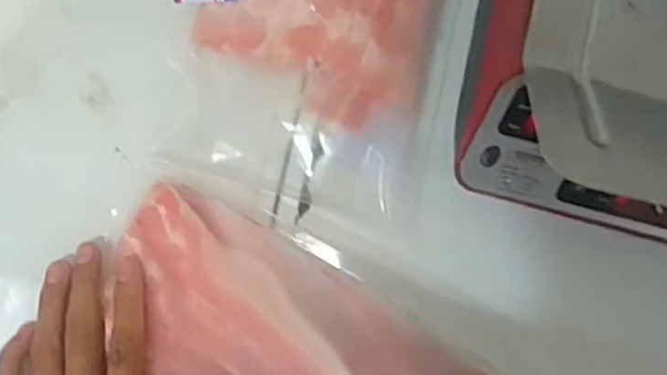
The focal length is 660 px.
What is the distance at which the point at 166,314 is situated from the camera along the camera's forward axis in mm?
392

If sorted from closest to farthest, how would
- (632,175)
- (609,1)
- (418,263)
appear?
(632,175)
(609,1)
(418,263)

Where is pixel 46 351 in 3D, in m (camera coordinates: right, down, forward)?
(-0.175, 0.100, 0.382)

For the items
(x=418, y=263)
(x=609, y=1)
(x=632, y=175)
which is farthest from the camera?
(x=418, y=263)

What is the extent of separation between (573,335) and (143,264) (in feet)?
0.99

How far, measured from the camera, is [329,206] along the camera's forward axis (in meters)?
0.45

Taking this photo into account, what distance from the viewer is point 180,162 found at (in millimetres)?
433

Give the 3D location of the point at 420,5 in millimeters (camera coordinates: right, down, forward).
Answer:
(57, -127, 463)

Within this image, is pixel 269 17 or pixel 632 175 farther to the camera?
pixel 269 17

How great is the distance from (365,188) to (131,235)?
15.7 centimetres

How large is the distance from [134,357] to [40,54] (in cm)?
21.1

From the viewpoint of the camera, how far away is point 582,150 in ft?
1.16

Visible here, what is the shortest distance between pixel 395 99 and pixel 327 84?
4.7 cm

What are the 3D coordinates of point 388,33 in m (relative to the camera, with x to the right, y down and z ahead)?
(0.034, -0.105, 0.450)

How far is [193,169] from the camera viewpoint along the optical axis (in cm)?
43.2

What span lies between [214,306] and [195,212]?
0.06m

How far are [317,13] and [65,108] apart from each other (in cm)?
18.1

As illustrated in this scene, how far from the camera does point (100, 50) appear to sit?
1.394 ft

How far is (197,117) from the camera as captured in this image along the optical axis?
437 mm

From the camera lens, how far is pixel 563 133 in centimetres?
35.6

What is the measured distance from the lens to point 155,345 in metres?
0.39
